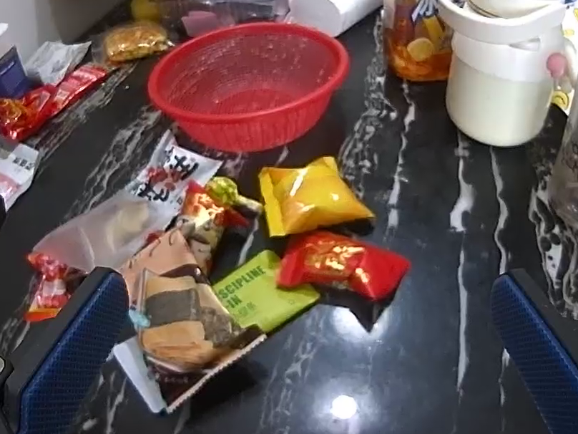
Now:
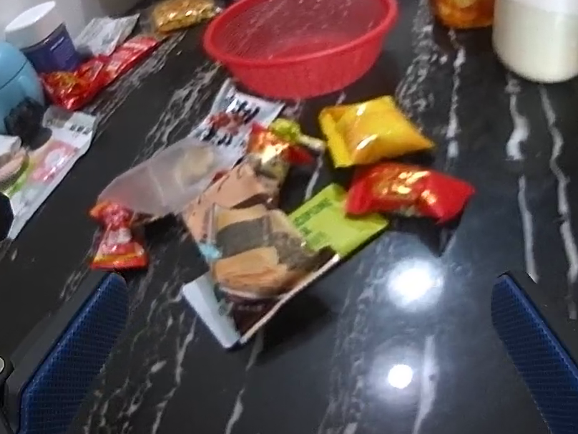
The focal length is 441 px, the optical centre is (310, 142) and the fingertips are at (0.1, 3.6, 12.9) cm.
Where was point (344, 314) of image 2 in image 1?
[272, 385]
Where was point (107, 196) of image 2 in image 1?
[41, 248]
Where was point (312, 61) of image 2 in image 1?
[255, 119]
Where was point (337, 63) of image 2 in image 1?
[281, 120]
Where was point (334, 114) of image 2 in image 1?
[273, 176]
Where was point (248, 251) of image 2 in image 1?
[175, 323]
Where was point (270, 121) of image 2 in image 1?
[207, 179]
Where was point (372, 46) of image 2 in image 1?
[319, 104]
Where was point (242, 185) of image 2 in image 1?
[173, 252]
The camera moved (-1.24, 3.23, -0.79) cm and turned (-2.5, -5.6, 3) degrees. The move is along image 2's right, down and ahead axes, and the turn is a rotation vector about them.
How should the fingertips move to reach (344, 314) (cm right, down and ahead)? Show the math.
Match in image 1: (272, 385)
Lens distortion: too large to triangulate
Depth ≈ 23.8 cm
Right of the camera ≈ 2.0 cm
Down from the camera ≈ 9.8 cm
From the fingertips = (right, down, depth) − fingertips = (2.0, 9.8, 23.8) − (0.1, 3.6, 12.9) = (1.9, 6.2, 10.9) cm
If I closed now, would that point be between the fingertips? no
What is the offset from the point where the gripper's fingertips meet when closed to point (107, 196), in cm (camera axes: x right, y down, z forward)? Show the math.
Match in image 1: (41, 248)
Lens distortion: too large to triangulate
Depth ≈ 27.5 cm
Right of the camera ≈ -13.7 cm
Down from the camera ≈ 3.7 cm
From the fingertips = (right, down, depth) − fingertips = (-13.7, 3.7, 27.5) − (0.1, 3.6, 12.9) = (-13.8, 0.1, 14.6) cm
If I closed now, would that point be between the fingertips? no
